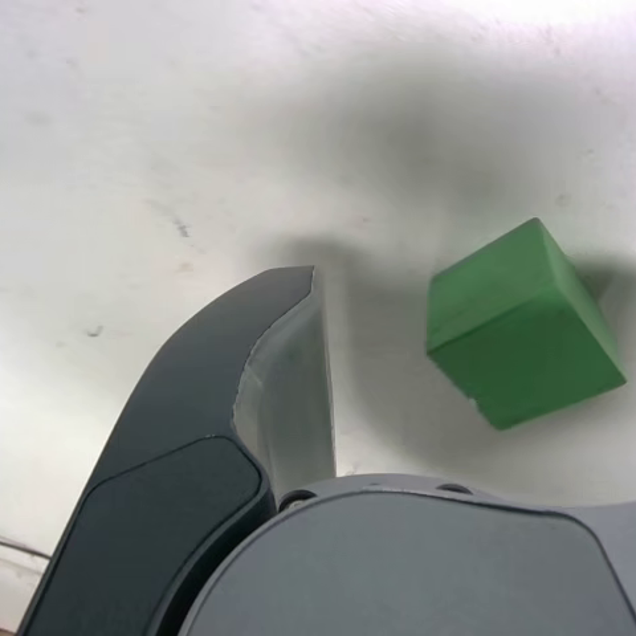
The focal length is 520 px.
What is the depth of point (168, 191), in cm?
17.9
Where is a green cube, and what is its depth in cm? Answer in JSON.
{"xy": [522, 325], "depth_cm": 13.7}
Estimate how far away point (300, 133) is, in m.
0.157
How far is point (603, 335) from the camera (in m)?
0.151
